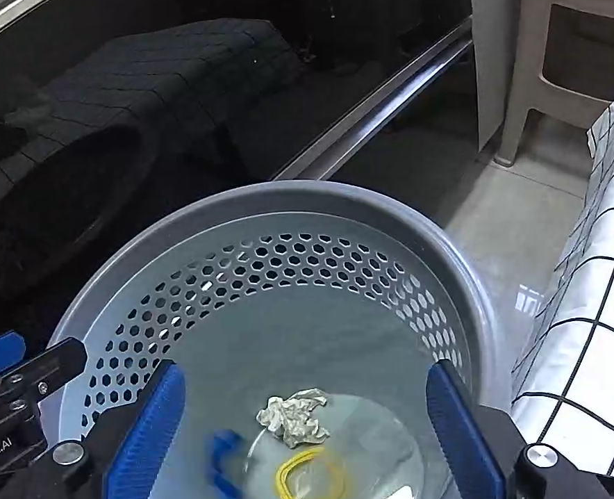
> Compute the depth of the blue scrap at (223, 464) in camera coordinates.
The blue scrap at (223, 464) sits about 15.2 inches away.
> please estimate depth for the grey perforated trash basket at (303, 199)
It's 10.9 inches away.
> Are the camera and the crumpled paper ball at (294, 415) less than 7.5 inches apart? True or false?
False
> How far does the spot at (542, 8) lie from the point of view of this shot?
24.2 inches.
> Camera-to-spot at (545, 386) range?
6.8 inches.
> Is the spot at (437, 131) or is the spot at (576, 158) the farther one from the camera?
The spot at (576, 158) is the farther one.
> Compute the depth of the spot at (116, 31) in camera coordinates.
Maybe 9.5 inches.
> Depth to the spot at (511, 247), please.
Estimated at 29.9 inches.
